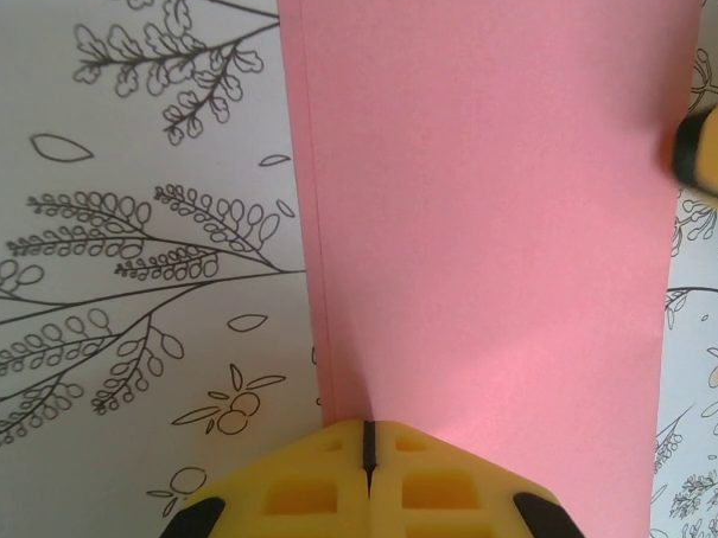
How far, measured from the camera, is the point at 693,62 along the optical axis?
0.108 m

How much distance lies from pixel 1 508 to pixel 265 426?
0.135 feet

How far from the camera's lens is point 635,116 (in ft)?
0.344

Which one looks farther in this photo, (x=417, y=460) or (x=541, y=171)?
(x=541, y=171)

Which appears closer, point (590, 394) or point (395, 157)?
point (395, 157)

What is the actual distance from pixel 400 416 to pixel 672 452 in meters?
0.108

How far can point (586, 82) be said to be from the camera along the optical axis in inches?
3.82

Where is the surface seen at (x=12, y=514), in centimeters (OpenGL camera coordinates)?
(-5.4, -3.8, -7.1)

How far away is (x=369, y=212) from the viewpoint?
0.084 metres

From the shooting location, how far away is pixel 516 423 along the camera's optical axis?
0.112 metres

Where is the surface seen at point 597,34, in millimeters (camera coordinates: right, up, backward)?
(49, 48, -95)

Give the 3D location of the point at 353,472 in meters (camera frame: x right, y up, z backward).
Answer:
(-0.001, -0.030, -0.069)

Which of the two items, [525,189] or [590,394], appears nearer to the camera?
[525,189]

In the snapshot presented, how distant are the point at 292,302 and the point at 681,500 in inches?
6.36

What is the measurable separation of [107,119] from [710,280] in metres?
0.155

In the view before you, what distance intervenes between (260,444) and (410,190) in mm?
55

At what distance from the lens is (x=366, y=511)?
0.194ft

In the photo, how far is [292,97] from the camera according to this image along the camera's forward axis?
73 millimetres

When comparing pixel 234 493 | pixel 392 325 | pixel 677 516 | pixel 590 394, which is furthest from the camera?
pixel 677 516

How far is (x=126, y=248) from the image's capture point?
0.225 ft

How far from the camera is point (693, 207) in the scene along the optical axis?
121 mm

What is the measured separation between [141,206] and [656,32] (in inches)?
4.41

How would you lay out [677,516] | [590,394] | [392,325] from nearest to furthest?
1. [392,325]
2. [590,394]
3. [677,516]
